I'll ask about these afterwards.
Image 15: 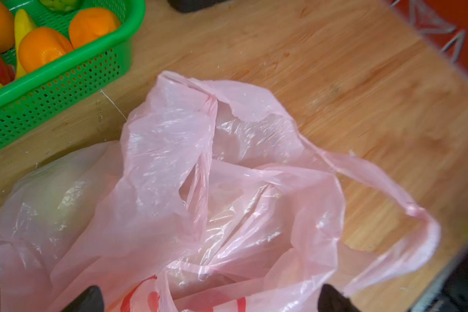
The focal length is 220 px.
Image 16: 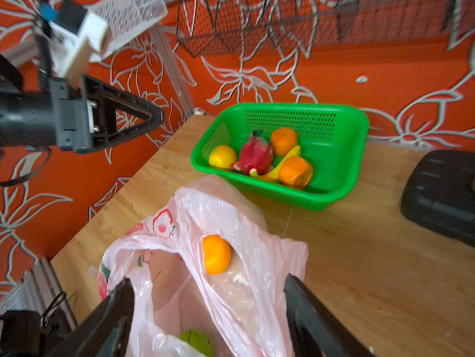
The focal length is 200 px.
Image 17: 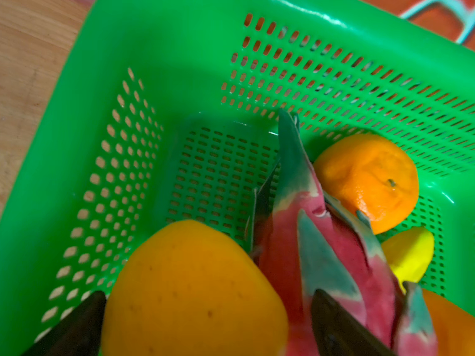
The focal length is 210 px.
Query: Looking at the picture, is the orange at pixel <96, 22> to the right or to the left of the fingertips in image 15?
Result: Left
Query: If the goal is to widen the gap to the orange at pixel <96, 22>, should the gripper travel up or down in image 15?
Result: Down
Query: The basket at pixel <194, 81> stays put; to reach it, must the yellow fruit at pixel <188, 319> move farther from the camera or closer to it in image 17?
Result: Farther
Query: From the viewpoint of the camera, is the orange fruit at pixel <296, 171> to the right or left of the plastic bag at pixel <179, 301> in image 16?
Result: Right
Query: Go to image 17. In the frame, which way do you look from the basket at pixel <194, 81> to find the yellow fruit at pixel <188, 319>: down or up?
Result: Down
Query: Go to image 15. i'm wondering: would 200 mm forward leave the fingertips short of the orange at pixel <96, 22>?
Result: Yes
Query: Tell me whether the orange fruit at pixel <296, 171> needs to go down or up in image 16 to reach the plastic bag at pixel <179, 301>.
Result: Down
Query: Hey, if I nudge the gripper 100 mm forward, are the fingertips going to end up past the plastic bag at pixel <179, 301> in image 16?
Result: No
